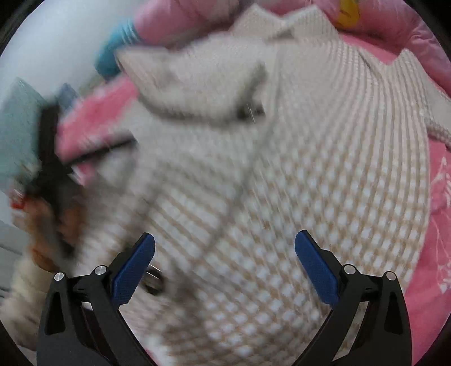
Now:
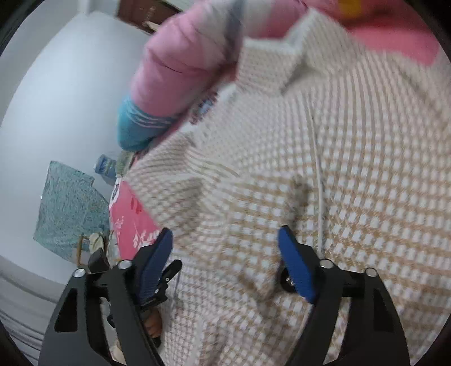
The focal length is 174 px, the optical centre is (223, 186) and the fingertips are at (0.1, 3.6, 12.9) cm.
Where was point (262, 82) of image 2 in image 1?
[251, 34]
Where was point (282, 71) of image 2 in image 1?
[271, 32]
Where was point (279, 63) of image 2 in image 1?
[271, 27]
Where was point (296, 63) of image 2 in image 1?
[283, 30]
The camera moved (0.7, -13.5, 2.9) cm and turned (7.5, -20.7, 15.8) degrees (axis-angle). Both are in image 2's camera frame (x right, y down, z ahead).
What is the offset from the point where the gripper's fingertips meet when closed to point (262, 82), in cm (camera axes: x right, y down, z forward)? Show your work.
Match in image 1: (251, 34)
Lens distortion: too large to triangulate
Depth by eye ≈ 24.7 cm
Right of the camera ≈ 6.4 cm
Down from the camera ≈ -17.2 cm
From the fingertips = (right, down, depth) - fingertips = (6.4, -17.2, 24.7) - (0.1, 3.6, 12.9) = (6.3, -20.8, 11.8) cm
Would closing now pinch that exact spot? no
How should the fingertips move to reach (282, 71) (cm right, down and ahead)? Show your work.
Match in image 1: (271, 32)
Lens distortion: too large to triangulate
Depth by eye ≈ 21.4 cm
Right of the camera ≈ 9.1 cm
Down from the camera ≈ -17.8 cm
From the fingertips = (right, down, depth) - fingertips = (9.1, -17.8, 21.4) - (0.1, 3.6, 12.9) = (9.0, -21.4, 8.5) cm
Would closing now pinch that exact spot? no
